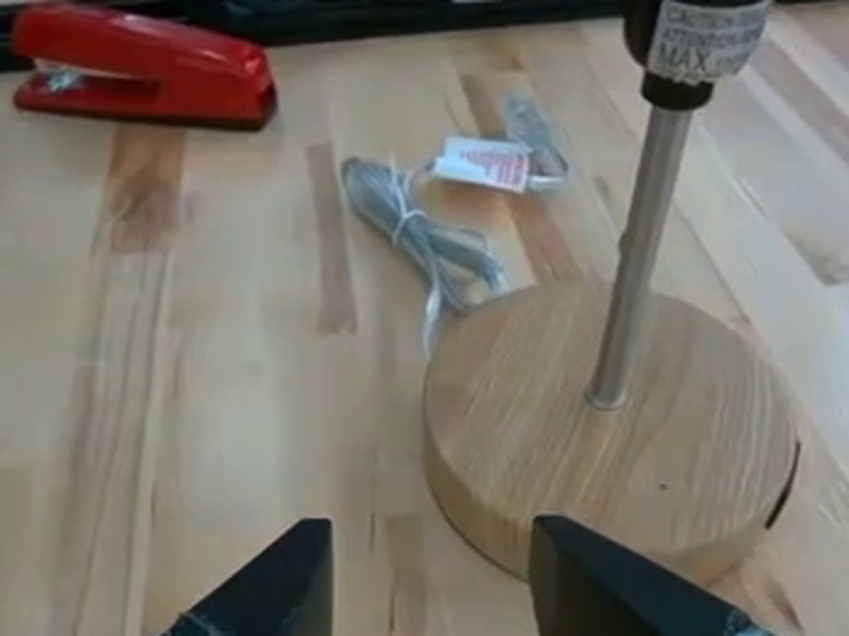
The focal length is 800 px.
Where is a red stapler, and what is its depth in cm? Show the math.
Position in the image: (128, 67)
Endpoints: (16, 53), (271, 80)
Size in pixels = sqrt((271 - 16)**2 + (80 - 53)**2) = 256 px
Physical size ~ 16.8 cm
Distance from the camera = focal length * physical size / size in pixels = 800 * 16.8 / 256 = 52.5 cm
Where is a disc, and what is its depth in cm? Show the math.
Position in the image: (666, 470)
Endpoints: (425, 424), (797, 438)
Size in pixels = sqrt((797 - 425)**2 + (438 - 424)**2) = 372 px
Physical size ~ 13.6 cm
Distance from the camera = focal length * physical size / size in pixels = 800 * 13.6 / 372 = 29.2 cm
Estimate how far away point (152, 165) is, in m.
0.489
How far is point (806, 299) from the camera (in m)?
0.388
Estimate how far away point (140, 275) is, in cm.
41.9
